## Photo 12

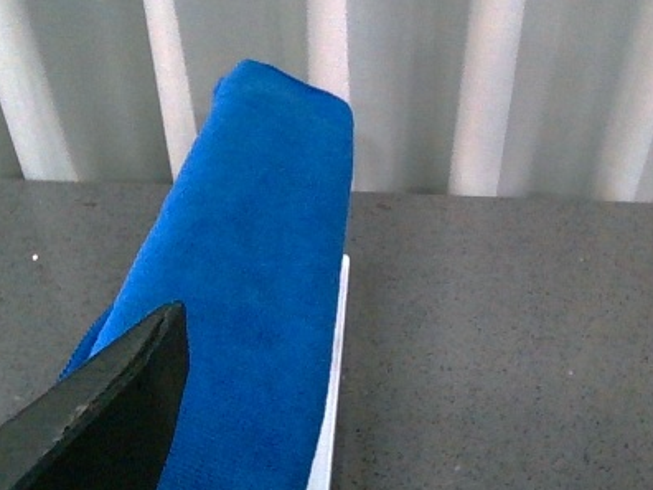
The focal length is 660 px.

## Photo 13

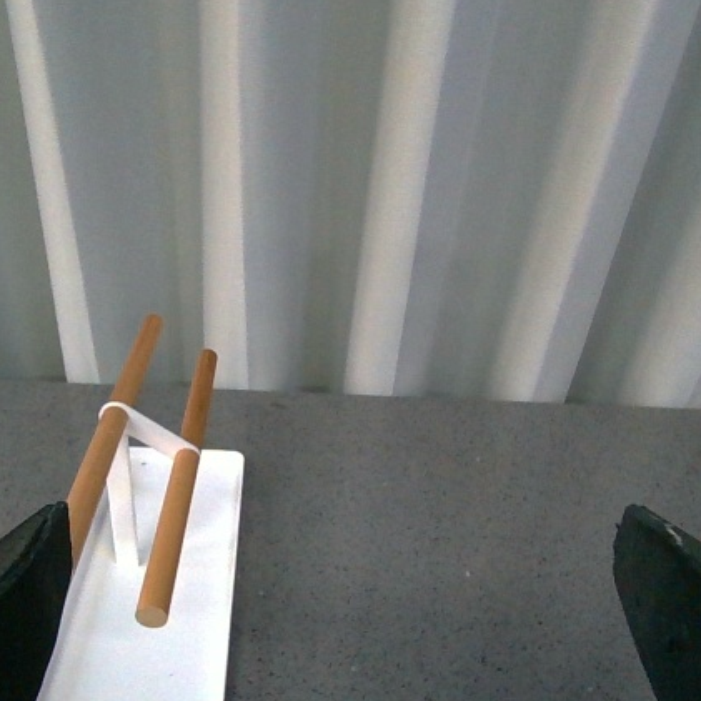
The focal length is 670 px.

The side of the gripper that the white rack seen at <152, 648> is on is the left.
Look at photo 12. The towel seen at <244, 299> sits 22.5 cm from the gripper's fingertips.
